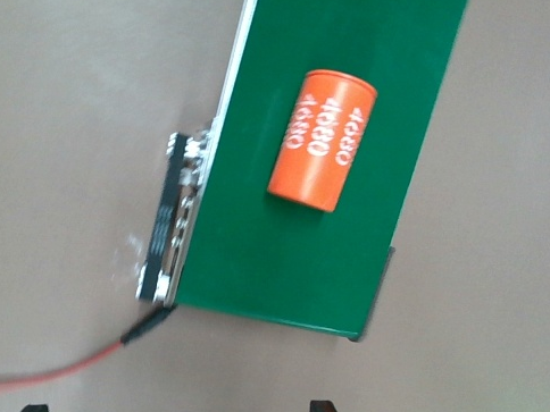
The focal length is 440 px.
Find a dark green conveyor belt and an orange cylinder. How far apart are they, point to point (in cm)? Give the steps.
Dark green conveyor belt: pixel (332, 254), depth: about 32.7 cm
Orange cylinder: pixel (321, 140), depth: about 28.0 cm
Offset in the image plane: about 7.7 cm
Depth offset = 32.7 - 28.0 = 4.7 cm
Total distance = sqrt(offset in the image plane^2 + depth offset^2) = sqrt(7.7^2 + 4.7^2) = 9.0 cm
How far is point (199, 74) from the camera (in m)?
0.35
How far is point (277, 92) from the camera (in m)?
0.30
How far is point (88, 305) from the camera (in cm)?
37.4
